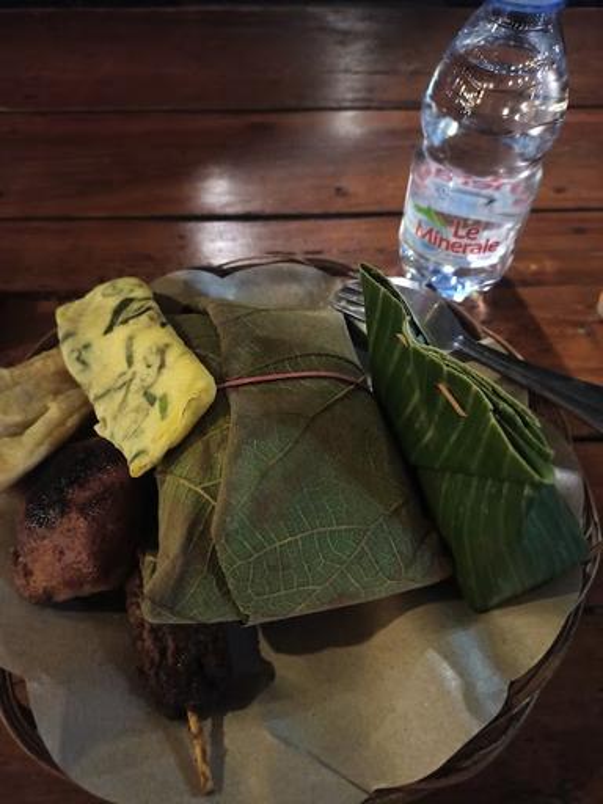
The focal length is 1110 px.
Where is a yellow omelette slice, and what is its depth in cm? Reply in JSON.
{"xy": [134, 369], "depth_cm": 46.5}
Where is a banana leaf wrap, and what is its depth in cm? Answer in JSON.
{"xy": [471, 459], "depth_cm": 43.4}
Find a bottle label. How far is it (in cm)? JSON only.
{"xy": [464, 214], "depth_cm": 57.2}
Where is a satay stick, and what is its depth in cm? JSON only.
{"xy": [200, 752], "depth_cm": 41.8}
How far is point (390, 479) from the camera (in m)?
0.455
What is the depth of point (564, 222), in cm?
65.1
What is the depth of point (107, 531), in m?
0.447
